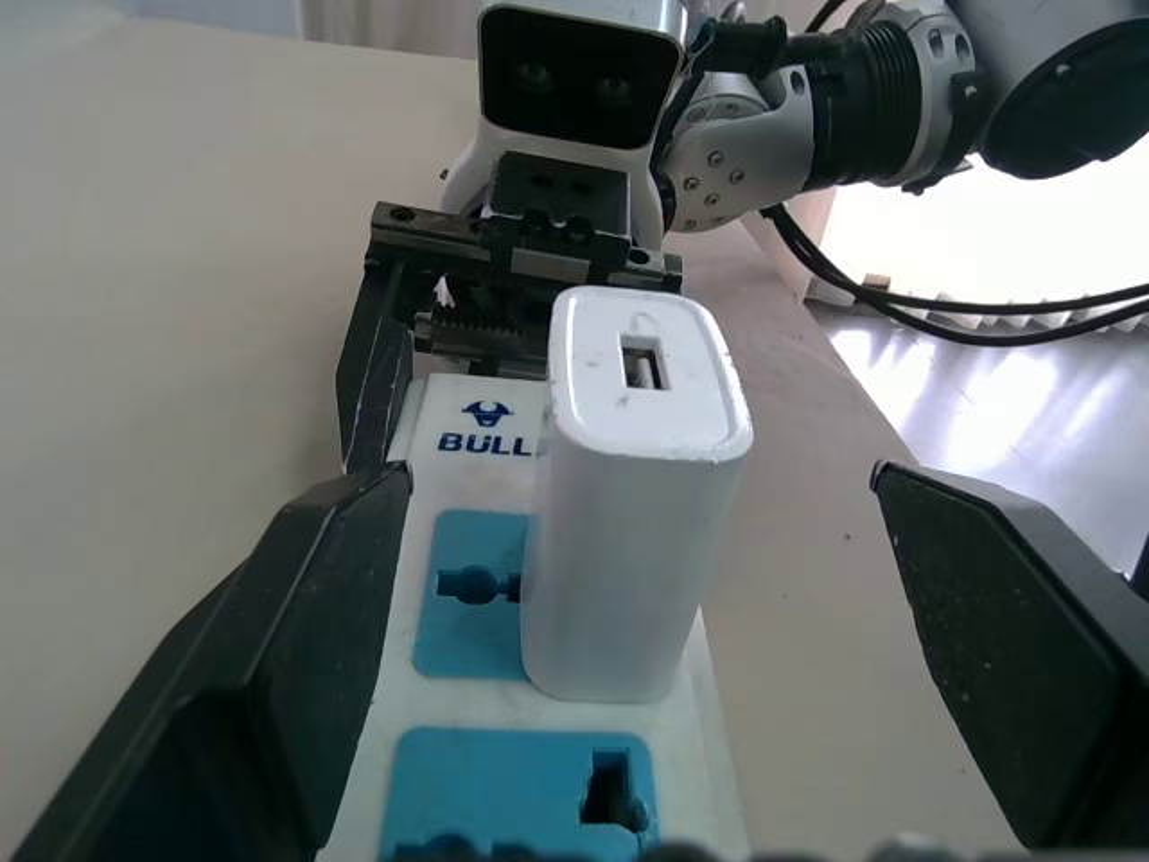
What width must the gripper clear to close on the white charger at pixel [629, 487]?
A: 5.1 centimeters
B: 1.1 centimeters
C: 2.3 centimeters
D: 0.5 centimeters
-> C
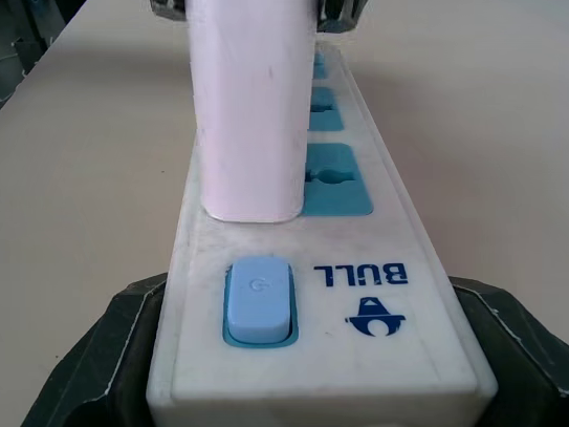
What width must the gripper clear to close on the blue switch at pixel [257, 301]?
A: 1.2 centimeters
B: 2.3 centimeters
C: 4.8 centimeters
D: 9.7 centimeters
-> A
